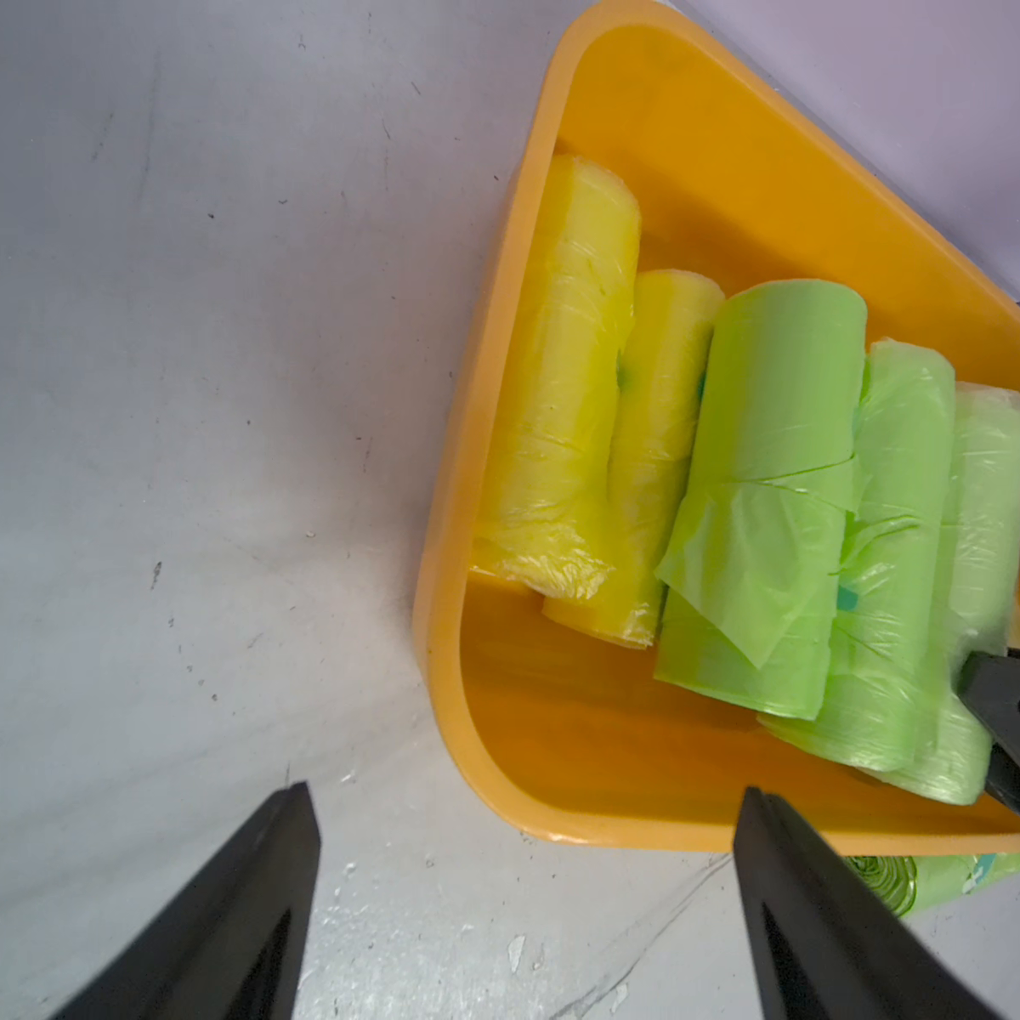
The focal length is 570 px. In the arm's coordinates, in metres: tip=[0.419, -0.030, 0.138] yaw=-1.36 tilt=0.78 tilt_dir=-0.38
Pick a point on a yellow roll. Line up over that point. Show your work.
Yellow roll: pixel (677, 299)
Spot straight below the gripper: (456, 759)
Offset right in the image ~ 0.088 m
Offset up in the image ~ 0.138 m
Image right, in the arm's axes = (cos(yaw), sin(yaw)) = (cos(-1.36), sin(-1.36)) = (0.209, -0.978)
Image up, in the arm's axes = (-sin(yaw), cos(yaw)) = (0.978, 0.209)
Move = offset right * image right + offset up * image up = 0.088 * (0.209, -0.978) + 0.138 * (0.978, 0.209) = (0.153, -0.057) m
Goal = tip + move = (0.419, -0.030) + (0.153, -0.057) = (0.572, -0.087) m
Distance to move = sqrt(0.153**2 + (-0.057)**2) = 0.163 m
Lined up before moving (within 0.02 m)? 0.163 >= 0.02, so no
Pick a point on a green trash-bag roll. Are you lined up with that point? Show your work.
Green trash-bag roll: pixel (995, 422)
Spot straight below the gripper: (456, 759)
Offset right in the image ~ 0.201 m
Offset up in the image ~ 0.096 m
Image right, in the arm's axes = (cos(yaw), sin(yaw)) = (cos(-1.36), sin(-1.36)) = (0.209, -0.978)
Image up, in the arm's axes = (-sin(yaw), cos(yaw)) = (0.978, 0.209)
Move = offset right * image right + offset up * image up = 0.201 * (0.209, -0.978) + 0.096 * (0.978, 0.209) = (0.136, -0.177) m
Goal = tip + move = (0.419, -0.030) + (0.136, -0.177) = (0.555, -0.207) m
Distance to move = sqrt(0.136**2 + (-0.177)**2) = 0.223 m
Lined up (within 0.02 m)? 0.223 >= 0.02, so no
